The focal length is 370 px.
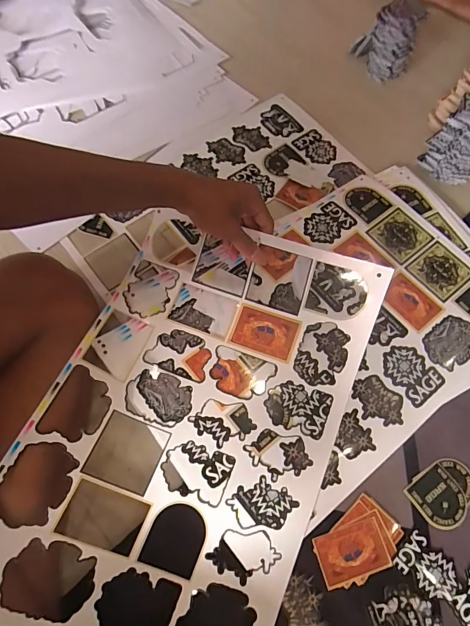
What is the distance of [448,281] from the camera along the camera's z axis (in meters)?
0.49

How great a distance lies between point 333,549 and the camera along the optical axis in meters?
0.39

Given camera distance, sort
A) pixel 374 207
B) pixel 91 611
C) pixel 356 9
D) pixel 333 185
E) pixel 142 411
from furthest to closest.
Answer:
pixel 356 9, pixel 333 185, pixel 374 207, pixel 142 411, pixel 91 611

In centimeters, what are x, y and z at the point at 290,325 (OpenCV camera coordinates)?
(7.2, 1.8, 46.3)

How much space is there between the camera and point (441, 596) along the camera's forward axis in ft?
1.21

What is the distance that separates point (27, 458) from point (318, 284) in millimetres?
394

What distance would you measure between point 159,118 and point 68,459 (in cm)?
57.7

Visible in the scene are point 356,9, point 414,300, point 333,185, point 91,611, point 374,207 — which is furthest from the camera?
point 356,9

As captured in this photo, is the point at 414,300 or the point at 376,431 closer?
the point at 376,431

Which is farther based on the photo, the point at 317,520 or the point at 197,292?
the point at 197,292

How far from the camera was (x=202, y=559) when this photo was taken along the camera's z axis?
1.222ft

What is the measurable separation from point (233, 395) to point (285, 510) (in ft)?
0.47

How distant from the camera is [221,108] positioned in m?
0.70

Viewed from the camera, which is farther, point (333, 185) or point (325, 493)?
point (333, 185)

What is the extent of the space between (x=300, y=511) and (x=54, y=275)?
39.5 centimetres

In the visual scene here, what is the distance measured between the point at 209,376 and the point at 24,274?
23.7cm

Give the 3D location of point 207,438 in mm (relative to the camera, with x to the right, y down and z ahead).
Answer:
(-32, 149, 421)

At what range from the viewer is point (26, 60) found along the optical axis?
29.21 inches

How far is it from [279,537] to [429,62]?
84.3 cm

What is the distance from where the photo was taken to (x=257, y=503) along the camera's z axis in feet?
1.28

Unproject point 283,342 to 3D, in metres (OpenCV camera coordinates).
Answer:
(0.063, 0.039, 0.460)

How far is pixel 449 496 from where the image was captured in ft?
1.36

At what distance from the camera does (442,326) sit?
466 millimetres
